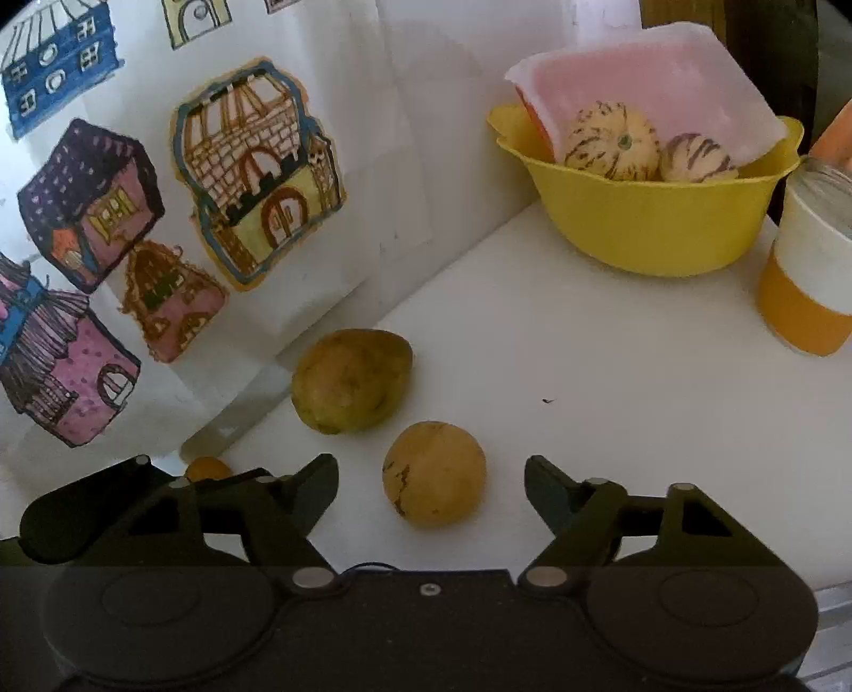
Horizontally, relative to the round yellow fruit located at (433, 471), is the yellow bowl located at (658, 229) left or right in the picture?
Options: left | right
right
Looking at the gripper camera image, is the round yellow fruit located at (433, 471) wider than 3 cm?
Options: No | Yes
Yes
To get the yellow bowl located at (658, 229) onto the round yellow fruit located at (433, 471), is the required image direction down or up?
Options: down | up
down
